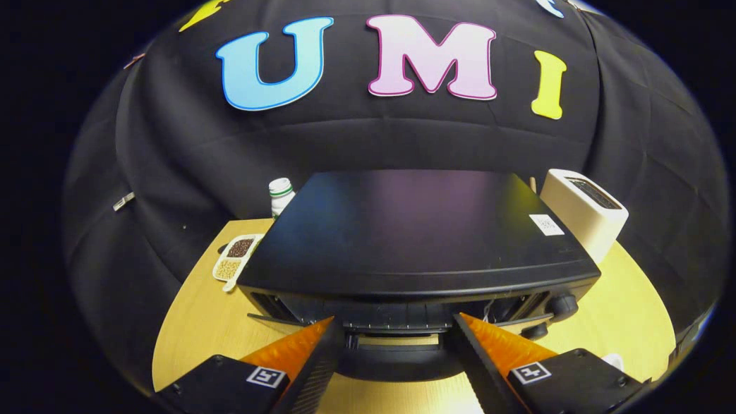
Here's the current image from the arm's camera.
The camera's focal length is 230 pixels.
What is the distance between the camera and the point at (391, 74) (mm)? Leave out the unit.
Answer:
506
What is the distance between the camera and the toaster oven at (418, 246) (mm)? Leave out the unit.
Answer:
184
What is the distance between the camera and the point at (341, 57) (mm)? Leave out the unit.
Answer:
473
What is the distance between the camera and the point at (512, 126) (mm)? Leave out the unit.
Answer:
583
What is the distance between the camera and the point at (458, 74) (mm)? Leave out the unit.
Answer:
499
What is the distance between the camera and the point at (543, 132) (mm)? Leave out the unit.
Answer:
583
